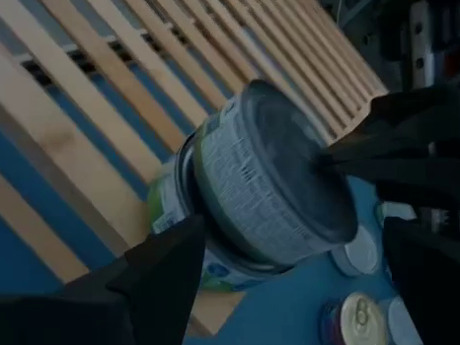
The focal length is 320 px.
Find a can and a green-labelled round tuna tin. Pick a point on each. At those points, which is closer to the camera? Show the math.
Can: at (279, 204), depth ≈ 12.1 cm
Green-labelled round tuna tin: at (231, 273), depth ≈ 14.3 cm
Depths: 12.1 < 14.3
Closer to the camera: can
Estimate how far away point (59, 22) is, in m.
0.19
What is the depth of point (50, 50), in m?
0.17
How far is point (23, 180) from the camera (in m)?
0.29
